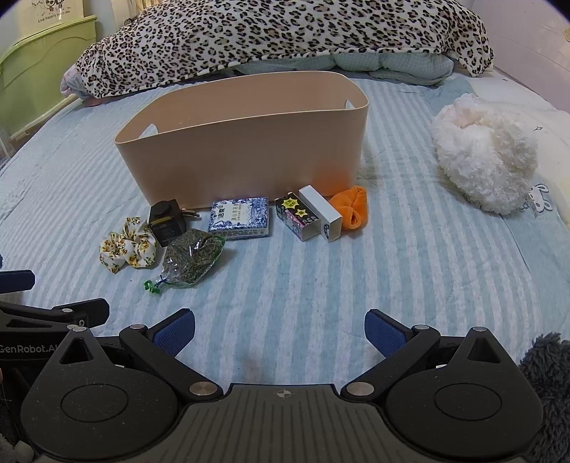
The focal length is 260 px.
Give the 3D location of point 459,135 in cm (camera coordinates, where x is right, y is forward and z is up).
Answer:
(22.6, 26.5, 14.8)

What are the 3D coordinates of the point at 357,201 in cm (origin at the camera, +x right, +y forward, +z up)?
(8.1, 28.1, 5.4)

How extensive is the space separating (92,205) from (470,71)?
1.024 meters

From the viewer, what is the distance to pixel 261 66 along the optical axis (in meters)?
0.657

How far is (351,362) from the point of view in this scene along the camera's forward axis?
7.96 inches

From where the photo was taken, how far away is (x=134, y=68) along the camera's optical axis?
638mm

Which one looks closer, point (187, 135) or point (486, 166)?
point (187, 135)

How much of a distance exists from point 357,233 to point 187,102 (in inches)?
13.45

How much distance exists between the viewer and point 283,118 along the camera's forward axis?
0.223m

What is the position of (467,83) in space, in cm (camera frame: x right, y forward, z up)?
(53.1, 51.6, 48.1)

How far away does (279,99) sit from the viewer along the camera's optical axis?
1.250 ft

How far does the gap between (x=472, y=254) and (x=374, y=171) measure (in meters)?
0.176

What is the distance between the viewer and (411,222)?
0.287m

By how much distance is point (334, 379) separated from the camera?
0.639 feet

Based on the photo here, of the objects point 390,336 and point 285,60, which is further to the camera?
point 285,60

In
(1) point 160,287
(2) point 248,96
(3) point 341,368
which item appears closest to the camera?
(3) point 341,368

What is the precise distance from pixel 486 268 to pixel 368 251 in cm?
14.8

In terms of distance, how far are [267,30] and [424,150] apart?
0.541 meters

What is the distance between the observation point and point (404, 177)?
1.099 ft

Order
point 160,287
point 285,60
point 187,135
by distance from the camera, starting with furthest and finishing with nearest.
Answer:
point 285,60
point 160,287
point 187,135

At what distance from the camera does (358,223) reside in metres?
0.269

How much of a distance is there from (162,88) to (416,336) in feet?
3.053

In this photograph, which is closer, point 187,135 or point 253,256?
point 187,135
